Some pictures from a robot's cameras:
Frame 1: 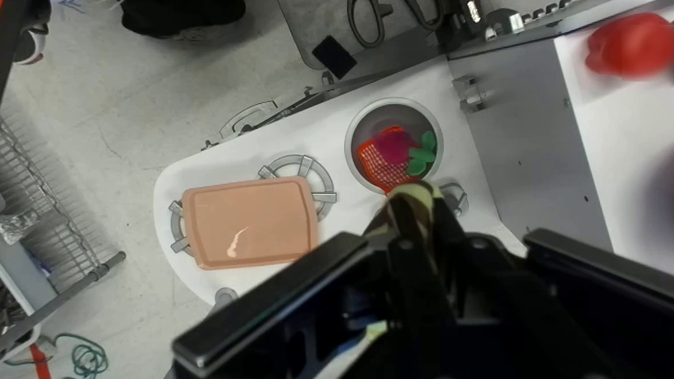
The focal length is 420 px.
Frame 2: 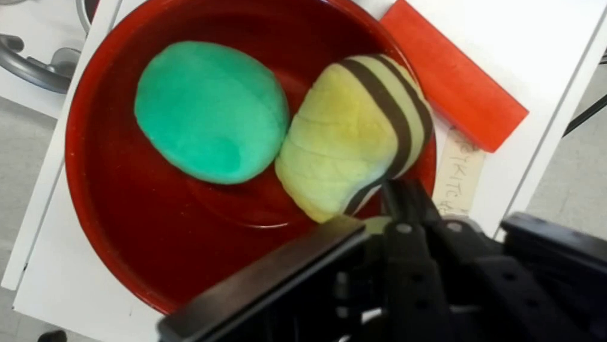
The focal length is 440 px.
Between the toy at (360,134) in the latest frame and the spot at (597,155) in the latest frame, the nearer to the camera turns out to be the toy at (360,134) in the latest frame.
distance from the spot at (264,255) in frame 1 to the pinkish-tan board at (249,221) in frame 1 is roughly 2.6 inches
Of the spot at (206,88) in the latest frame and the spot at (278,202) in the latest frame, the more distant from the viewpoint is the spot at (278,202) in the latest frame.
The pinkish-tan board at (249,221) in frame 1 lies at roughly 28.7 inches from the camera.
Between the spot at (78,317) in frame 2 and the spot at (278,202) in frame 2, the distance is 5.3 inches.
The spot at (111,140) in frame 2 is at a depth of 8.0 inches.
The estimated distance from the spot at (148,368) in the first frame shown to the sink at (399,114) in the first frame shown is 49.2 inches.
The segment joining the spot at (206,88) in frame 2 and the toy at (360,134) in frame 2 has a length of 2.6 inches.
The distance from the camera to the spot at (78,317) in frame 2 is 10.3 inches.
